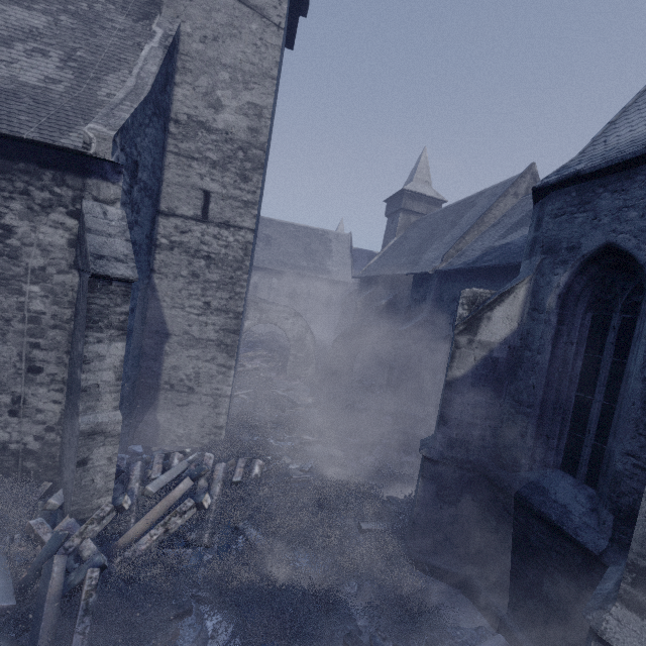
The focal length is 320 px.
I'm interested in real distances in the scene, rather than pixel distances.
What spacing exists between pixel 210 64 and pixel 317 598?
12.1 m

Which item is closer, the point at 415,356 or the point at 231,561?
the point at 231,561

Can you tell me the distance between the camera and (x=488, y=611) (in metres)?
5.53

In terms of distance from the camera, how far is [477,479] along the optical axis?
6.05 metres

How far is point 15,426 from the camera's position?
21.1 ft

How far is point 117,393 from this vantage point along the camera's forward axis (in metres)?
5.85

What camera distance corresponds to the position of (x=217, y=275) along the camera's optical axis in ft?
29.9

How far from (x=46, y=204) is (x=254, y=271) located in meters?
29.8

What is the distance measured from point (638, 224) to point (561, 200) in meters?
1.31

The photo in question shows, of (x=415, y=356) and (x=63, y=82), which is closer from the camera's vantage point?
(x=63, y=82)

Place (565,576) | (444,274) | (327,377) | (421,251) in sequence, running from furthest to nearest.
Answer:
1. (421,251)
2. (327,377)
3. (444,274)
4. (565,576)

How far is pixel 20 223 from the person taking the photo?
607 cm

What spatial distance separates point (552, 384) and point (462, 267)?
9.67 meters

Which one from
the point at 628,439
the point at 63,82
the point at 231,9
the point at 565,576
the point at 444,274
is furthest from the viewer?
the point at 444,274

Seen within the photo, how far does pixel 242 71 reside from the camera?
28.3ft

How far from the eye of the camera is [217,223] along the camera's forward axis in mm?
8961

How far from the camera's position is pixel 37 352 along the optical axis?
6371mm

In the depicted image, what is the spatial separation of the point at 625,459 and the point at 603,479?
0.59 metres

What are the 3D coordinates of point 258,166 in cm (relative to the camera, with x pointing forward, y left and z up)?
(898, 178, 436)

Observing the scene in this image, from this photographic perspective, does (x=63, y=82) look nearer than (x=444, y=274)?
Yes

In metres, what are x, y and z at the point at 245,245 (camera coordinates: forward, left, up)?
(9.17, 2.19, 2.19)

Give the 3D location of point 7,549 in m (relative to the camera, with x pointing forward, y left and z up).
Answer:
(4.98, 4.87, -3.50)

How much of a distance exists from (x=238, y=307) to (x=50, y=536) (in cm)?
601
